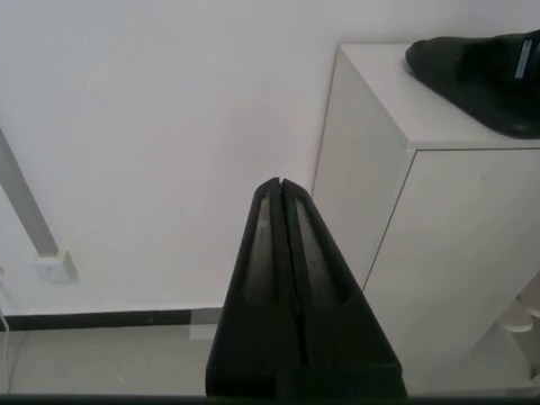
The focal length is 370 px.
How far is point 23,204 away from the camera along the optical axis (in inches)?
29.13

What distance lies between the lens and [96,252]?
879mm

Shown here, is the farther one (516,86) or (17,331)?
(17,331)

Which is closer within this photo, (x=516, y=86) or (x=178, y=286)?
(x=516, y=86)

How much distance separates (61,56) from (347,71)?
17.98 inches

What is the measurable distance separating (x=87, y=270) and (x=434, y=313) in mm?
799

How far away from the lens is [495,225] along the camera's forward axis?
1.553ft

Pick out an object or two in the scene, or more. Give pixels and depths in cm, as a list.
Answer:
- cabinet (456,225): 46.1 cm

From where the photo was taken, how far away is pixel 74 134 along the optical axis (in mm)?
669

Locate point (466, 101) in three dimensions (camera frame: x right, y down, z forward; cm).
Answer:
(22.3, -11.5, 43.3)

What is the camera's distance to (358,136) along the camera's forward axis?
1.752ft

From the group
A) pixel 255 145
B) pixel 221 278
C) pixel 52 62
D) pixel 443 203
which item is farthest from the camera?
pixel 221 278

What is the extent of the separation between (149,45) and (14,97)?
260mm

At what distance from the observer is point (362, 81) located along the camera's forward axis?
510mm

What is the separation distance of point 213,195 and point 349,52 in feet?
1.285

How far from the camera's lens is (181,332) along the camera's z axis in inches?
42.88

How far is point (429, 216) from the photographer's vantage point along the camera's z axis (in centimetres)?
44.3

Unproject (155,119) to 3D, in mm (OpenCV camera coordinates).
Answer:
(-211, -152, 668)
